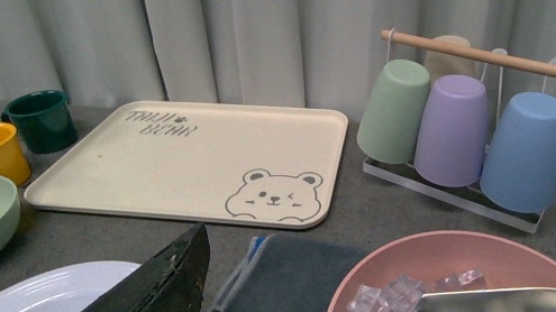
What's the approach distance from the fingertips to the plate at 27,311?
0.186 meters

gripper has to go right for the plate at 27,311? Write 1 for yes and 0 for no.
0

